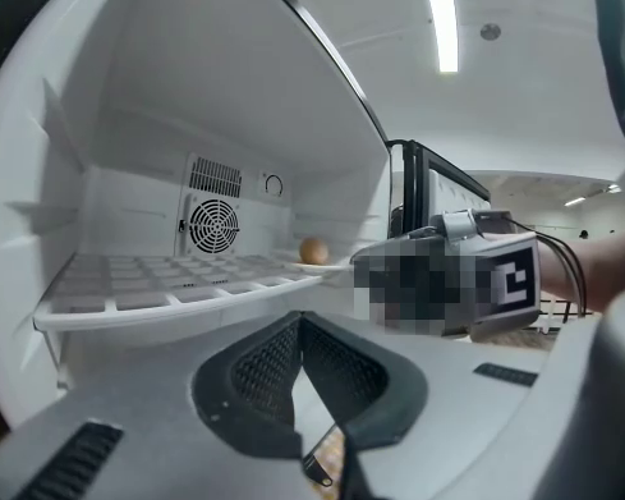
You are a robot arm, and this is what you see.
<question>Work out how far pixel x=442, y=209 is from the camera's viewpoint.</question>
<answer>33.4 centimeters or so.</answer>
<question>i need the depth for pixel x=385, y=232</question>
<answer>I'd say 30.6 centimeters.</answer>
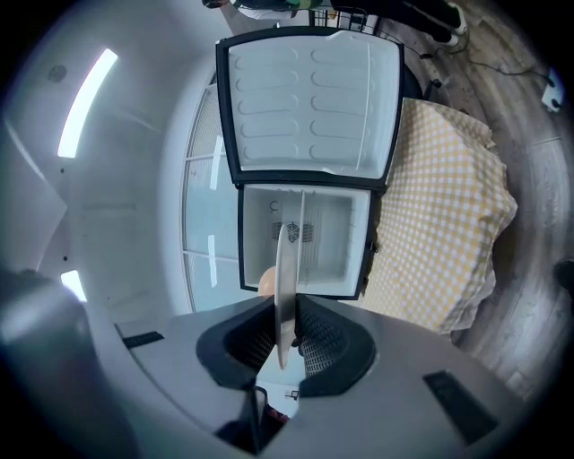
<question>Work out how far pixel x=350, y=290 is from the camera's viewpoint.</question>
<answer>45.7 centimeters or so.</answer>
<question>i need the depth for pixel x=239, y=193</question>
<answer>I'd say 43.8 centimeters.</answer>
